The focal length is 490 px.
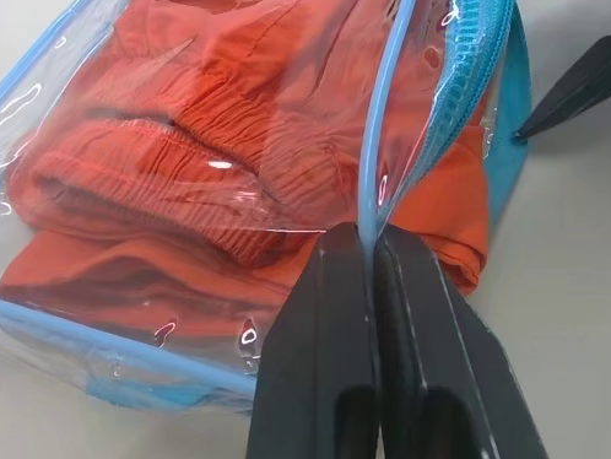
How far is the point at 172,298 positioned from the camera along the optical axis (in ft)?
0.469

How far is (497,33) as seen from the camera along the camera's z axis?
0.097m

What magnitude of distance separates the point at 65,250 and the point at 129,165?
3.5 centimetres

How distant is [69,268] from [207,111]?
66 millimetres

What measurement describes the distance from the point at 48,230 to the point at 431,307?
0.141 m

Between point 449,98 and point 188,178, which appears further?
point 188,178

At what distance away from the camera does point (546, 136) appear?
0.637 ft

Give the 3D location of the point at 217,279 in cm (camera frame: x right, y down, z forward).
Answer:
(-2.4, 1.4, 13.5)

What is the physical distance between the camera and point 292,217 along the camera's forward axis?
0.419 feet

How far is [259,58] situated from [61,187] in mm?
79

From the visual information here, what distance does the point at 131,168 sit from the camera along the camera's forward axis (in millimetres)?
151

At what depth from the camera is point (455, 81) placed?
9.4 centimetres

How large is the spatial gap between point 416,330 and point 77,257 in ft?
0.413

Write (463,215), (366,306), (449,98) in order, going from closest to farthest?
(366,306) < (449,98) < (463,215)

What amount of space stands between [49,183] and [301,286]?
0.133m

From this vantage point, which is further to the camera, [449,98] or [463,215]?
[463,215]

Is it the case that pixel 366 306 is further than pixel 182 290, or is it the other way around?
pixel 182 290

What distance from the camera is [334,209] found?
12.0 centimetres

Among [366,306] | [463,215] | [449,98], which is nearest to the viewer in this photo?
[366,306]

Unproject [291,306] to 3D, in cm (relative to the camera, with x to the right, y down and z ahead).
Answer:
(-0.2, 1.0, 6.7)

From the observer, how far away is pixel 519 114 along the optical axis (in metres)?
0.186

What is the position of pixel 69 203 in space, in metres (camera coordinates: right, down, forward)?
(-0.077, -0.009, 0.162)

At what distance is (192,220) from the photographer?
0.453ft
